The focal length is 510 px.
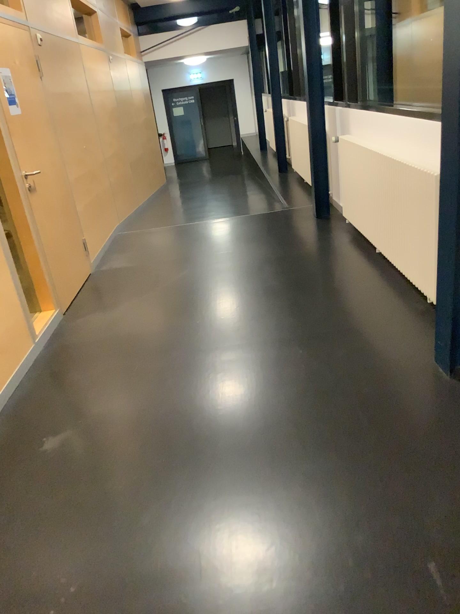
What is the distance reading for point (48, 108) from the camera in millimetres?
4160

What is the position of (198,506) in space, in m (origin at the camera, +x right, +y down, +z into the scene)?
(-0.11, 0.76, 1.88)

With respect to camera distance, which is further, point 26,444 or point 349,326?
point 349,326

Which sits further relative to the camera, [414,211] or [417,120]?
[417,120]

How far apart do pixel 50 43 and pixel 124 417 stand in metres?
3.56

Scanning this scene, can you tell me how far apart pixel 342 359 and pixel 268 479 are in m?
0.93

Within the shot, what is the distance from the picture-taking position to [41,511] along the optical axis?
196cm

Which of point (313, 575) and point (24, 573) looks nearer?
point (313, 575)

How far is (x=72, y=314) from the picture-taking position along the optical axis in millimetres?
3807

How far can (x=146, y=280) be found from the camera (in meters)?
4.31

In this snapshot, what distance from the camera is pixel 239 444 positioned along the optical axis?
2.18 metres

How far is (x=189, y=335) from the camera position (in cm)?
321

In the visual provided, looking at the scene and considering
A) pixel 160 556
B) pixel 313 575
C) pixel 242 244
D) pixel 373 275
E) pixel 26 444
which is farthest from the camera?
pixel 242 244

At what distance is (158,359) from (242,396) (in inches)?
26.6

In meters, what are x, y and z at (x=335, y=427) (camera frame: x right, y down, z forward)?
(0.46, 0.54, 2.19)

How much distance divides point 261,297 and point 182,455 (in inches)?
65.3

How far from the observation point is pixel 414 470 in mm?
1892

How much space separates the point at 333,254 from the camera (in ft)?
13.8

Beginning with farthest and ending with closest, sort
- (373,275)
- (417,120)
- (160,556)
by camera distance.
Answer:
(373,275), (417,120), (160,556)

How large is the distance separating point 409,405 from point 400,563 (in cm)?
82

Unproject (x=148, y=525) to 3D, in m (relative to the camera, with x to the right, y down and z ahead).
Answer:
(-0.29, 0.81, 1.82)

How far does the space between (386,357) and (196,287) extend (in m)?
1.75

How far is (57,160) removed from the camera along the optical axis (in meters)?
4.20
